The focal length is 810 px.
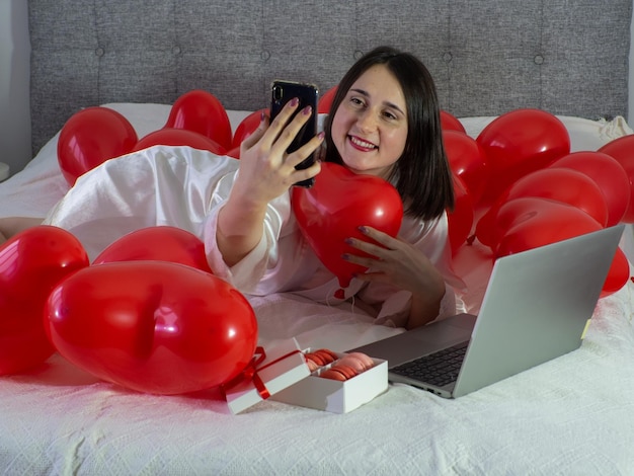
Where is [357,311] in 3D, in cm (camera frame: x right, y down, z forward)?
(8, 15, 164)

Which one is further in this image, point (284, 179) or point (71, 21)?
point (71, 21)

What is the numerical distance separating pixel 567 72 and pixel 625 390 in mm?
1677

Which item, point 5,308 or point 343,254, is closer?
point 5,308

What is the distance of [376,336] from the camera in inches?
55.7

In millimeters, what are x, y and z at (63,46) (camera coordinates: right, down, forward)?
(-885, -670, 2842)

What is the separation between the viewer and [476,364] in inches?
43.3

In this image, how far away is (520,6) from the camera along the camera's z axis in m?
2.58

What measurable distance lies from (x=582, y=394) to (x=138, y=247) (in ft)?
2.25

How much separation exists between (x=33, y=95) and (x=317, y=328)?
1.88 m

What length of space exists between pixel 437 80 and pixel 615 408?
1.75m

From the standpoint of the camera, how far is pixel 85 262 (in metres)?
1.24

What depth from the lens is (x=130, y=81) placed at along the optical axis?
2834 millimetres

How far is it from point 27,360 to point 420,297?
28.1 inches

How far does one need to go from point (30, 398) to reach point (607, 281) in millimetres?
1009

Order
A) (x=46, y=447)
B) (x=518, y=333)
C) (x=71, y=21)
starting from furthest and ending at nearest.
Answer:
(x=71, y=21), (x=518, y=333), (x=46, y=447)

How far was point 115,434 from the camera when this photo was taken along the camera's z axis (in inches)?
38.7

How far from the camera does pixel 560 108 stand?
2637mm

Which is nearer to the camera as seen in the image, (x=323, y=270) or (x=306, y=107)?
(x=306, y=107)

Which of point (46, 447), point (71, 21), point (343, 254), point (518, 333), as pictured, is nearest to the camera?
point (46, 447)

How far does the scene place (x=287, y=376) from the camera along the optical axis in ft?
3.41

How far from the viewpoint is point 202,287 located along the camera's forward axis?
1.06 metres

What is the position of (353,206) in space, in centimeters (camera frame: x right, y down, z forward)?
(7, -6, 144)
